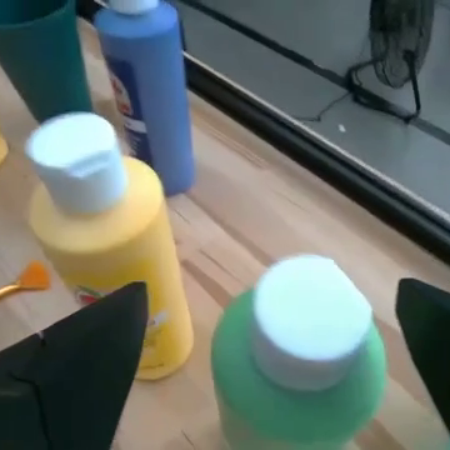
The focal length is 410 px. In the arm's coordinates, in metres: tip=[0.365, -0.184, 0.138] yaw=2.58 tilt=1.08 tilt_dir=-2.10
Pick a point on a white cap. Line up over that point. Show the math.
White cap: at (313, 310)
Spot straight below the gripper: (281, 294)
Gap right in the picture ≈ 0.006 m
Gap up in the picture ≈ -0.012 m
Picture right, in the arm's axes = (cos(yaw), sin(yaw)) = (cos(2.58), sin(2.58)) = (-0.846, 0.533)
Picture up, in the arm's axes = (-sin(yaw), cos(yaw)) = (-0.533, -0.846)
Move = gap right × picture right + gap up × picture up = 0.006 × (-0.846, 0.533) + (-0.012) × (-0.533, -0.846) = (0.001, 0.013) m
Target = tip + move = (0.365, -0.184) + (0.001, 0.013) = (0.366, -0.171) m
Distance to move = √(0.001² + 0.013²) = 0.013 m
Already lined up (within 0.02 m)? 0.013 < 0.02, so yes
